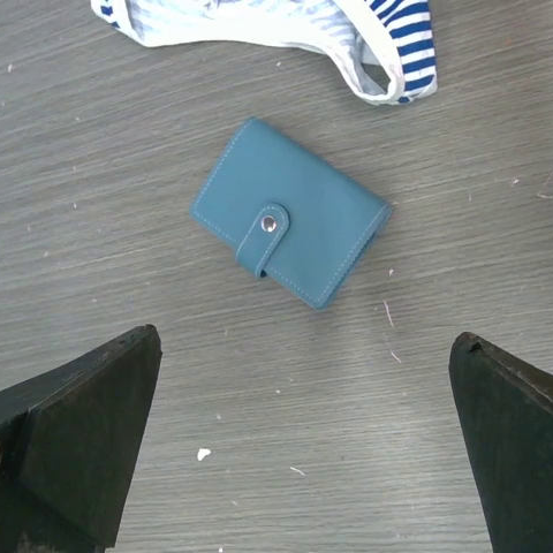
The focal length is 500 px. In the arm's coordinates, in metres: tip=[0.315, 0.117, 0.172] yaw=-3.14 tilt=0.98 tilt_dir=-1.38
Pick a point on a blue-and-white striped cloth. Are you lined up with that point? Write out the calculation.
Blue-and-white striped cloth: at (290, 23)
Spot straight below the gripper: (375, 331)
Offset right in the image ~ -0.050 m
Offset up in the image ~ 0.193 m
Image right, in the arm's axes = (cos(yaw), sin(yaw)) = (cos(-3.14), sin(-3.14)) = (-1.000, -0.002)
Image up, in the arm's axes = (-sin(yaw), cos(yaw)) = (0.002, -1.000)
Move = offset right * image right + offset up * image up = -0.050 * (-1.000, -0.002) + 0.193 * (0.002, -1.000) = (0.050, -0.193) m
Goal = tip + move = (0.315, 0.117) + (0.050, -0.193) = (0.365, -0.076) m
Length of the move = sqrt(0.050**2 + (-0.193)**2) = 0.199 m
Lined up (within 0.02 m)? 0.199 >= 0.02, so no
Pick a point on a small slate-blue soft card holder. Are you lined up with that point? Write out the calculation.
Small slate-blue soft card holder: at (290, 213)
Spot straight below the gripper: (375, 331)
Offset right in the image ~ -0.046 m
Offset up in the image ~ 0.069 m
Image right, in the arm's axes = (cos(yaw), sin(yaw)) = (cos(-3.14), sin(-3.14)) = (-1.000, -0.002)
Image up, in the arm's axes = (-sin(yaw), cos(yaw)) = (0.002, -1.000)
Move = offset right * image right + offset up * image up = -0.046 * (-1.000, -0.002) + 0.069 * (0.002, -1.000) = (0.046, -0.069) m
Goal = tip + move = (0.315, 0.117) + (0.046, -0.069) = (0.361, 0.048) m
Length of the move = sqrt(0.046**2 + (-0.069)**2) = 0.083 m
Lined up (within 0.02 m)? 0.083 >= 0.02, so no
